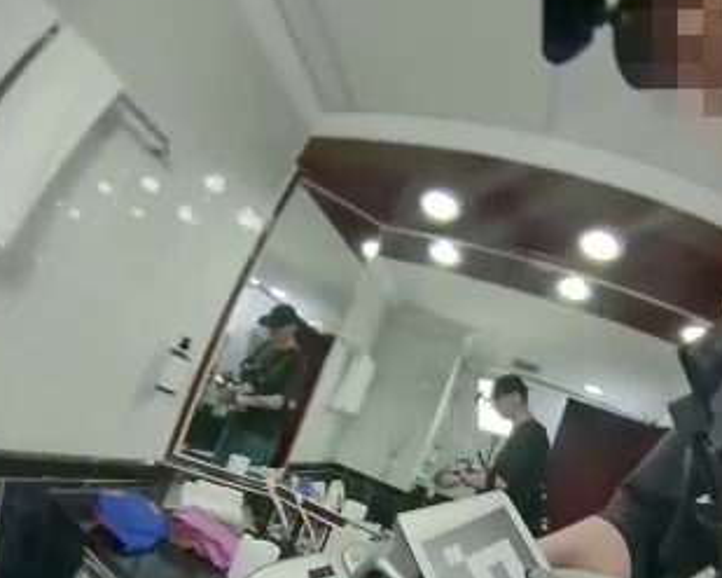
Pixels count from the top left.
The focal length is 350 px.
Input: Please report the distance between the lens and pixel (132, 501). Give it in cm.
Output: Depth: 64.7 centimeters.
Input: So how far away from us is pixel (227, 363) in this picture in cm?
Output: Around 114.0 centimeters.
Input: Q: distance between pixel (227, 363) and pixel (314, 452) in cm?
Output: I'd say 119.6 centimeters.
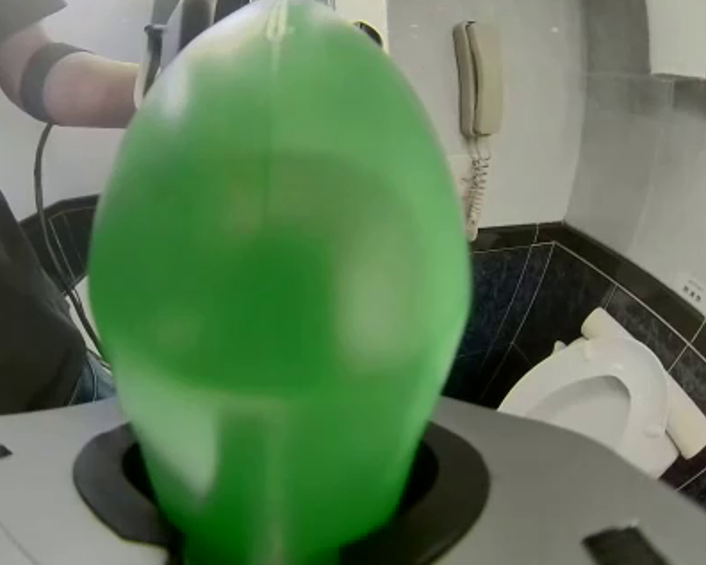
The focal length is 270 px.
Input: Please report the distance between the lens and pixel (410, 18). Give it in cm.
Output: Depth: 35.8 centimeters.
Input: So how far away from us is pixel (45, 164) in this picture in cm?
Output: Around 72.7 centimeters.
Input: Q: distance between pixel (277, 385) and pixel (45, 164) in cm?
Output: I'd say 179.1 centimeters.
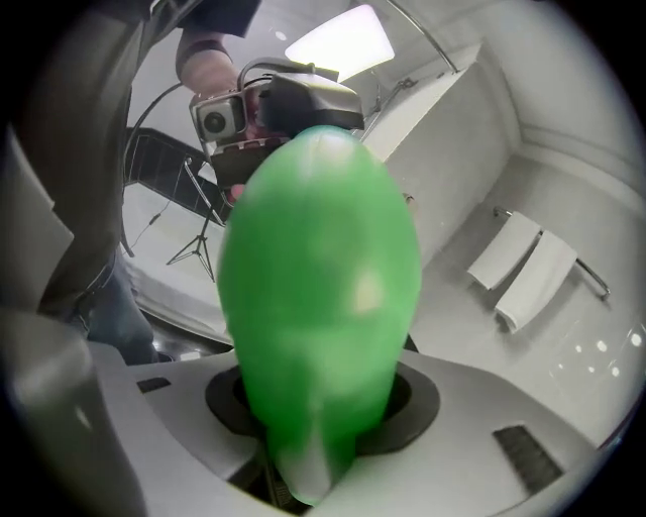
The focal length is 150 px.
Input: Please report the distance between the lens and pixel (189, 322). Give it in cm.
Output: Depth: 88.7 centimeters.
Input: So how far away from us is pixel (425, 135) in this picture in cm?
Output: Around 38.7 centimeters.
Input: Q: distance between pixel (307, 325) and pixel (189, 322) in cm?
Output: I'd say 139.3 centimeters.
